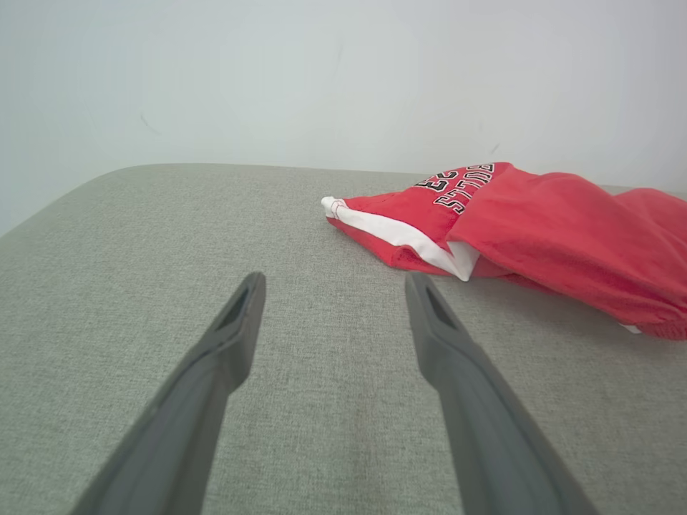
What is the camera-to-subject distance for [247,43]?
505 millimetres

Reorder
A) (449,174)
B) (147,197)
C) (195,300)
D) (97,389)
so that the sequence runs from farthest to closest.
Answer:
1. (147,197)
2. (449,174)
3. (195,300)
4. (97,389)

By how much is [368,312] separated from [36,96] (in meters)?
0.663

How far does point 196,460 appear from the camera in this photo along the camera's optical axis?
2.48 inches

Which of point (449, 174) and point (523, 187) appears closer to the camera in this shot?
point (523, 187)

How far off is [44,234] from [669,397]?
18.98 inches

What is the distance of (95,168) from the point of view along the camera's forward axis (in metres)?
0.591

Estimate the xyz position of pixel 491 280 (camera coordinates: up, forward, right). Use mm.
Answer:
(-17, 252, 107)

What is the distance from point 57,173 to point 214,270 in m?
0.561

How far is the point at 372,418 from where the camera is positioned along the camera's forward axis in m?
0.173

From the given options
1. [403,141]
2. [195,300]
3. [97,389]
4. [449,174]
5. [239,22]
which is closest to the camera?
[97,389]

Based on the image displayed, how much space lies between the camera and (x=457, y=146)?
0.585 metres

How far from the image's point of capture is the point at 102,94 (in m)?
0.533

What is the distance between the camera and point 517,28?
1.639 feet

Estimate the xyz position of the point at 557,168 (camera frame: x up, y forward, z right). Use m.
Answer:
(0.153, 0.605, 0.367)

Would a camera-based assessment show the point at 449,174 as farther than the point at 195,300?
Yes

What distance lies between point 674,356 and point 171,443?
0.280 meters

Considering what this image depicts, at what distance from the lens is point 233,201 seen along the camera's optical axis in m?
0.347

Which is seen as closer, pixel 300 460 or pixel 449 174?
pixel 300 460

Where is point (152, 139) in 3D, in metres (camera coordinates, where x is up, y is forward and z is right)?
(0.198, 0.570, -0.319)

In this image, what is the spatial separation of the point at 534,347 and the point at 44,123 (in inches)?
29.77

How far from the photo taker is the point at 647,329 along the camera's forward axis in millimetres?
197

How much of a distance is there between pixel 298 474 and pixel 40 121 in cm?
70.4
